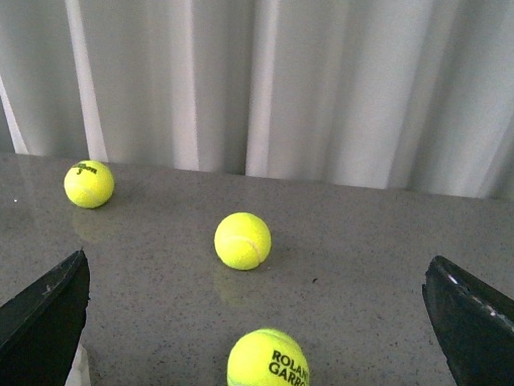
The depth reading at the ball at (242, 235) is eighteen inches.
